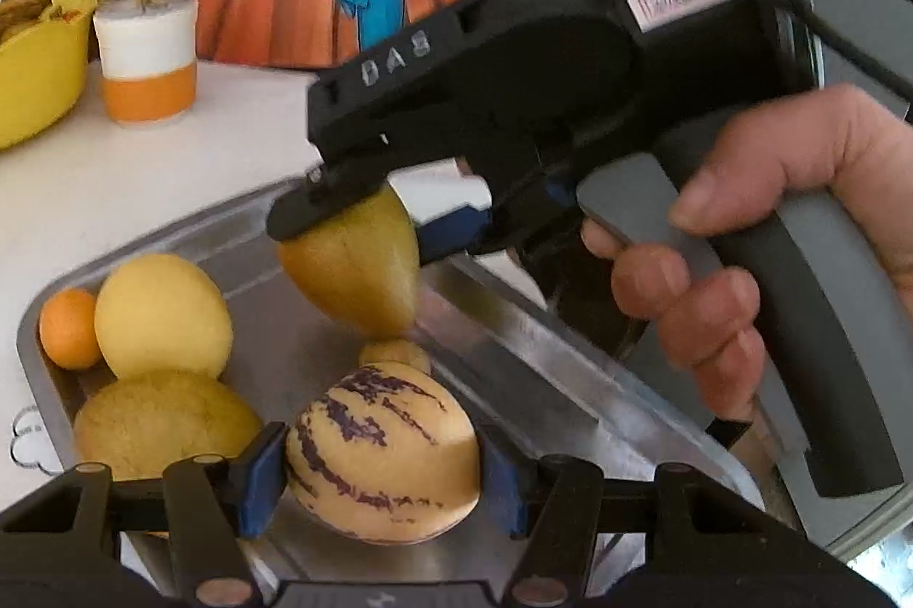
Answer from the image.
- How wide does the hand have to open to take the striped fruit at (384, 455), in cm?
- around 4.6 centimetres
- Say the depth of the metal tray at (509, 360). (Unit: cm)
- around 23.4 centimetres
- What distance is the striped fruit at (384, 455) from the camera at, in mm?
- around 122 millimetres
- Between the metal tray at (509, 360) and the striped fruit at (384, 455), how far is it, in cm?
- around 12.6 centimetres
